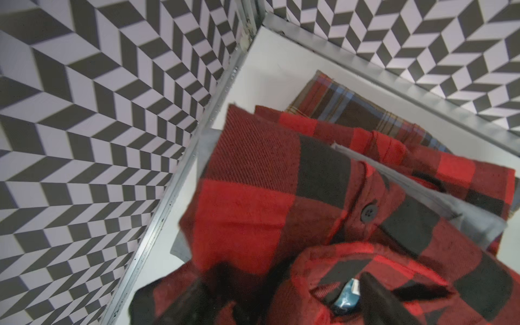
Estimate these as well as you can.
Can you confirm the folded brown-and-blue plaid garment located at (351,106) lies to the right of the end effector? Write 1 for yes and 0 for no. 1
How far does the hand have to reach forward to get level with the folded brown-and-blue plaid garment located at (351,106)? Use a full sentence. Ignoring sideways offset, the folded brown-and-blue plaid garment located at (351,106) is ahead of the fingertips along the gripper's axis by 8.2 inches.
